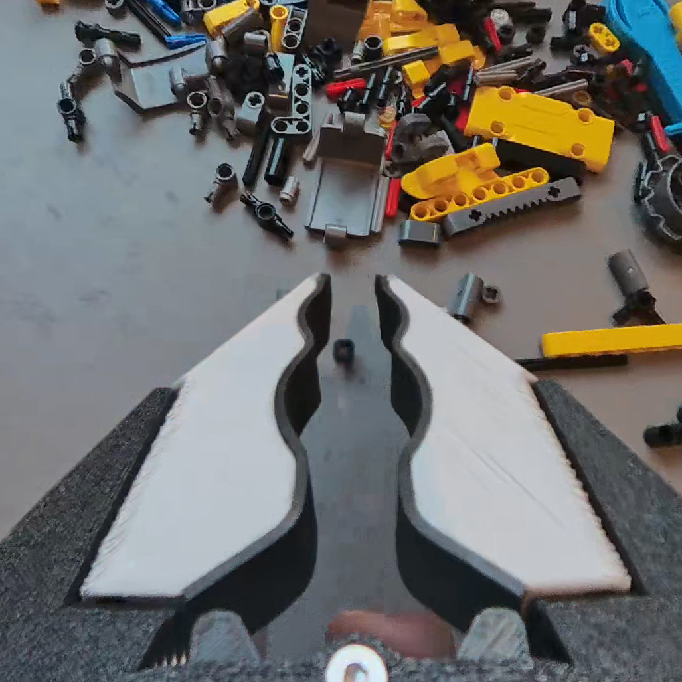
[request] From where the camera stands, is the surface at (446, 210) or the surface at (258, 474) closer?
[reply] surface at (258, 474)
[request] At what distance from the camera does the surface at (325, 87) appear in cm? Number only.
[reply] 21.7
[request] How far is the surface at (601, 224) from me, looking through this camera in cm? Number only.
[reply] 20.4
